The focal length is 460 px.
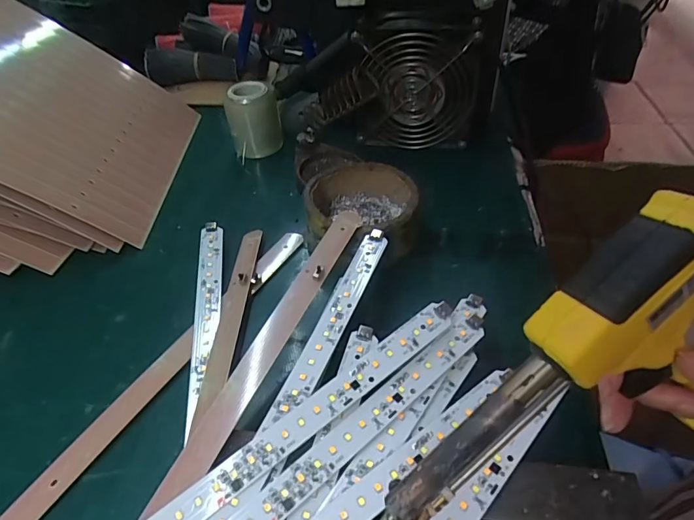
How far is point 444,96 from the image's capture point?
0.418 meters

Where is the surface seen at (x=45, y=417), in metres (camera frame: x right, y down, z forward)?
(-0.182, 0.095, 0.275)

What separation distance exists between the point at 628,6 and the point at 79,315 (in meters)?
1.021

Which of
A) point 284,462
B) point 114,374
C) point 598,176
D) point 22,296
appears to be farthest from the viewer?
point 598,176

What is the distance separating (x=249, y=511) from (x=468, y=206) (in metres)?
0.392

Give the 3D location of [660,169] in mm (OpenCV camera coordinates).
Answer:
(504, -145, 733)

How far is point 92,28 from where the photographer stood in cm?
57.6

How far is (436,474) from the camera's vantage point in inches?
7.01

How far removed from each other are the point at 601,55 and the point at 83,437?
1.014m

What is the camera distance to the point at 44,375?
0.294 metres

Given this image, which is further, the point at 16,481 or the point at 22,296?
the point at 22,296

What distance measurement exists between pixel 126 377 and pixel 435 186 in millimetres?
346

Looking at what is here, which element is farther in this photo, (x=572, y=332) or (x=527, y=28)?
(x=527, y=28)

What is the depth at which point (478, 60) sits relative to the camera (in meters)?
0.398

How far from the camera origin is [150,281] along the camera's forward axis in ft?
1.161

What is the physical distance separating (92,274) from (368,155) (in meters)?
0.275

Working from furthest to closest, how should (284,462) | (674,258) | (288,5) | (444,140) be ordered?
1. (444,140)
2. (288,5)
3. (284,462)
4. (674,258)

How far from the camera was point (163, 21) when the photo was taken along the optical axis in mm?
598

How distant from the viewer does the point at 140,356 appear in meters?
0.303

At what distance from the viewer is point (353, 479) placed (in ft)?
0.740

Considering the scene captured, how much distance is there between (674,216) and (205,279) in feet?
0.934

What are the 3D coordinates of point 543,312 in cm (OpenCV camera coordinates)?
(7.8, 2.1, 18.1)

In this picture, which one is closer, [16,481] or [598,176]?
[16,481]
